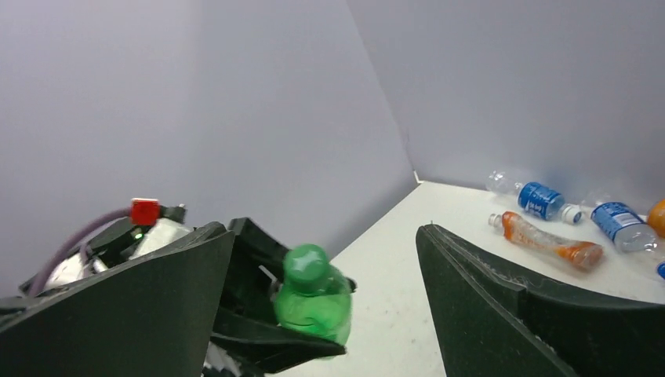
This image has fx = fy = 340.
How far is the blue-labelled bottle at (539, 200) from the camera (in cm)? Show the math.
True size ≈ 21.6 cm
Edge pixels: (488, 177), (581, 219)
Size in pixels = √((581 − 488)² + (219 − 177)²) = 102 px
Distance = focal length × true size ÷ size in pixels = 340 × 21.6 ÷ 102 = 72.0 cm
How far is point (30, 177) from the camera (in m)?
0.605
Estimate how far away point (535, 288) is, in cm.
7.7
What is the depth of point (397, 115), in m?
1.017
